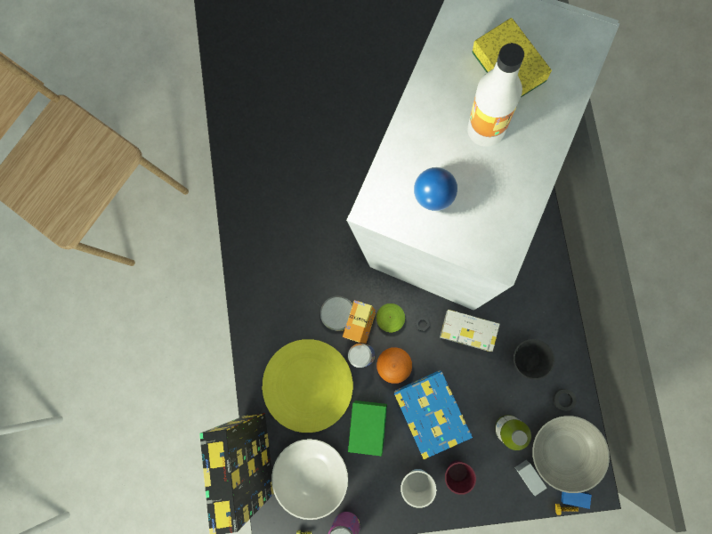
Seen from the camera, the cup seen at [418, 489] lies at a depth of 4.4 feet.
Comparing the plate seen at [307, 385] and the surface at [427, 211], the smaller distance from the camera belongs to the surface at [427, 211].
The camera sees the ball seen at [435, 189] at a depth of 2.7 feet.
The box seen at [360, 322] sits 4.0 feet from the camera.
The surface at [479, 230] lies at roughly 2.9 feet from the camera.
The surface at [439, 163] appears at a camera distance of 3.0 feet.
